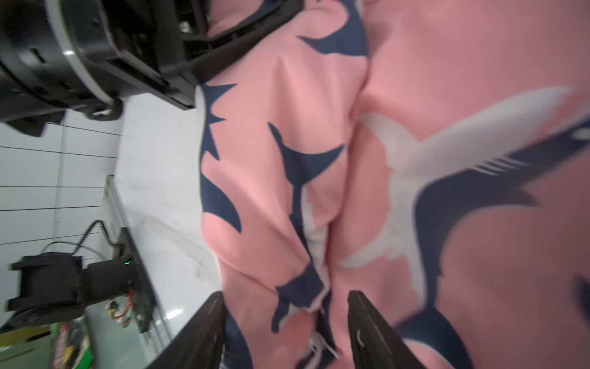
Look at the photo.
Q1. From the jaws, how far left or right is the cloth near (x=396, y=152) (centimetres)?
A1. 5.9 centimeters to the right.

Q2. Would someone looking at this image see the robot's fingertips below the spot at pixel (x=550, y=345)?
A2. No.

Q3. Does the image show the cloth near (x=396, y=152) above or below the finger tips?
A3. Above.

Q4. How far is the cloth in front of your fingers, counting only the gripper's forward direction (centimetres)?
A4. 4.8 centimeters.

